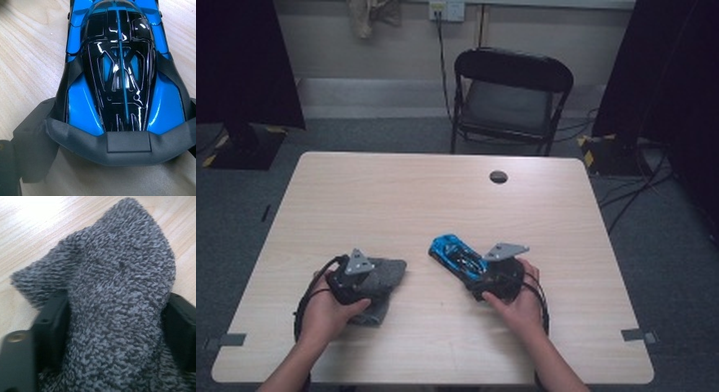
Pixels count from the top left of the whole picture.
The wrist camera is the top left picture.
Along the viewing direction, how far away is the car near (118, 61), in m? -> The camera is 0.076 meters from the car near (118, 61).
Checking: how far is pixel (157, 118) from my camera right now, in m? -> 0.070 meters or so.
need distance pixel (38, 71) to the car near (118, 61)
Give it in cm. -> They're about 7.5 centimeters apart.
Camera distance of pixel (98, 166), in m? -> Approximately 0.096 meters.
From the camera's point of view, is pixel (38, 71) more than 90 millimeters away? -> yes
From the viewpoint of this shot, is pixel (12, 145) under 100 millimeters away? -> yes
